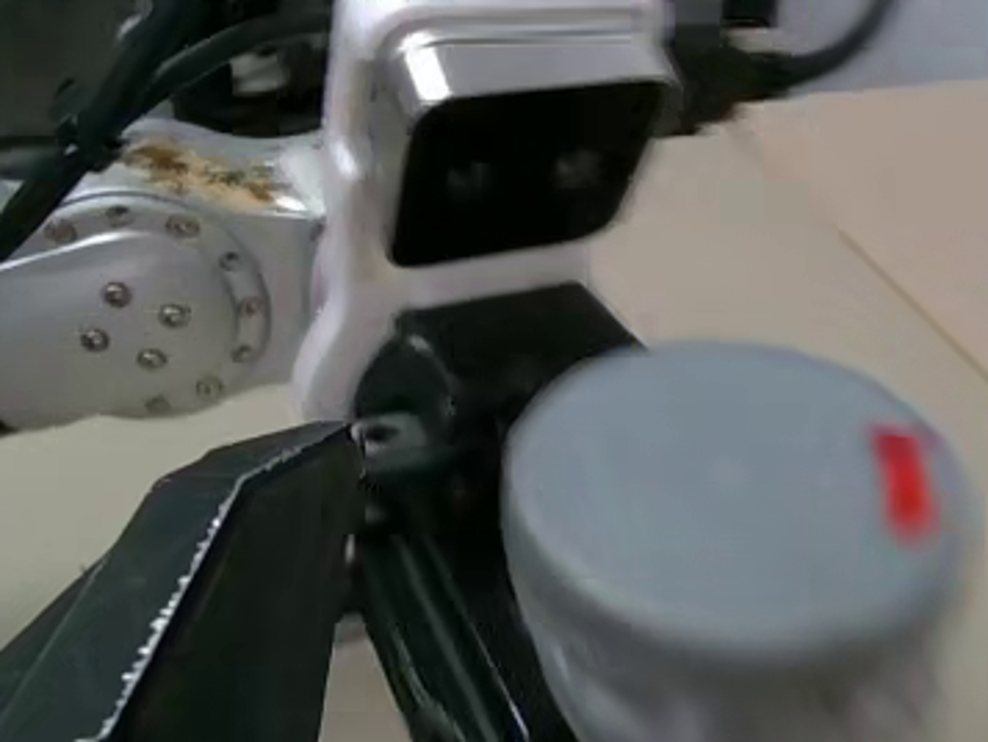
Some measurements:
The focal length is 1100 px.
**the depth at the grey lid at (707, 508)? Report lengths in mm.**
About 100 mm

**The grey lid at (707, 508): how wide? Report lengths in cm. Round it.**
About 4 cm

